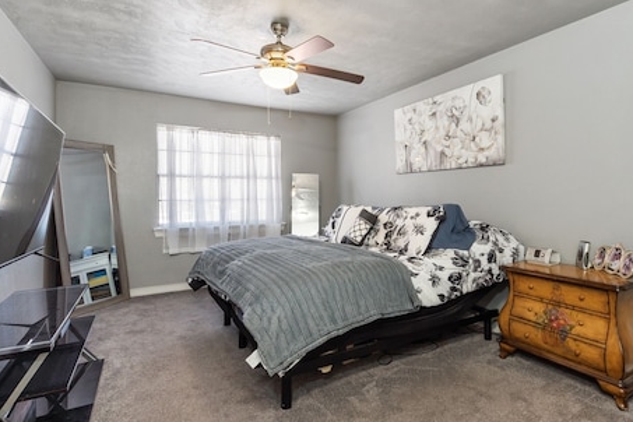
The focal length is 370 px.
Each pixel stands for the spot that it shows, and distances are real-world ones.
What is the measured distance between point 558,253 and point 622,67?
1.39m

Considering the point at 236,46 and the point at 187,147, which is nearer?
the point at 236,46

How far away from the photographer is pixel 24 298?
2428 mm

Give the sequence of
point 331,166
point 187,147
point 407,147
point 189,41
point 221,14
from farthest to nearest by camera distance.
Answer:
point 331,166 → point 187,147 → point 407,147 → point 189,41 → point 221,14

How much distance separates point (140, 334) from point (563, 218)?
3633mm

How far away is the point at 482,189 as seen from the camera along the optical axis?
3.27 m

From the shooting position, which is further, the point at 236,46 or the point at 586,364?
the point at 236,46

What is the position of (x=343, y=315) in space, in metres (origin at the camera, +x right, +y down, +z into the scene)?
(0.18, 0.61, 2.24)

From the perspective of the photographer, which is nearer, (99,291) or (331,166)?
(99,291)

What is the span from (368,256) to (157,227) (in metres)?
3.16

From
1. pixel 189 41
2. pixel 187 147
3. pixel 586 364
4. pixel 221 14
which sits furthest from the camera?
pixel 187 147

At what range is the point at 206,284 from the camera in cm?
341

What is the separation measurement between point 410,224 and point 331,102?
234 cm

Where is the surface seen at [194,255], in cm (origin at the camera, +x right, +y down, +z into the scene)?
(-151, 54, 507)

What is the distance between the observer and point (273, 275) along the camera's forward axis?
2361mm

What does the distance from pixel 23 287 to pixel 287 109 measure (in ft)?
11.4

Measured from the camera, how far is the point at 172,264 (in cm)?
497

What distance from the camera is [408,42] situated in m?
2.91

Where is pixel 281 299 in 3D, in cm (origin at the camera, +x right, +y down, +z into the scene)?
(-17, 48, 214)

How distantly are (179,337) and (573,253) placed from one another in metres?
3.25

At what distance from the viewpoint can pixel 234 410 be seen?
7.36 feet

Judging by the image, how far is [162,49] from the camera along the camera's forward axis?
3.26m

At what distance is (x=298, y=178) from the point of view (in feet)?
18.1
